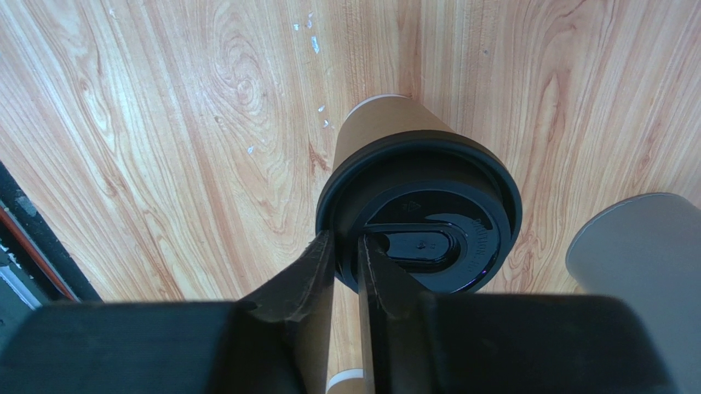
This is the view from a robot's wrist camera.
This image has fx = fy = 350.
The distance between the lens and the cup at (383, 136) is 0.14 meters.
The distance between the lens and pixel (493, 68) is 0.21 meters.
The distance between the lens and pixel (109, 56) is 0.20 meters.
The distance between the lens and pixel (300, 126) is 0.23 meters.
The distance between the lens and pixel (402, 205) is 0.13 meters.
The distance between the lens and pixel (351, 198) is 0.14 meters.
